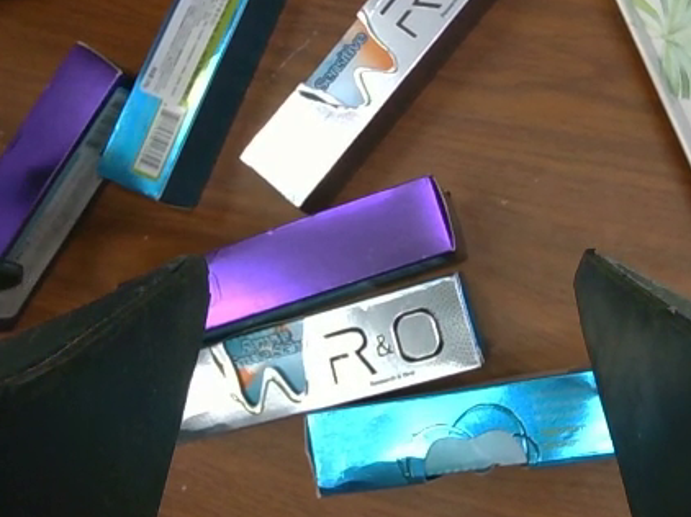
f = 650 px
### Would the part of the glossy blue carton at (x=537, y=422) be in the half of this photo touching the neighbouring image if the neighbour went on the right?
yes

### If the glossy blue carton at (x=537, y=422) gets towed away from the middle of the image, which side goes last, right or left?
left

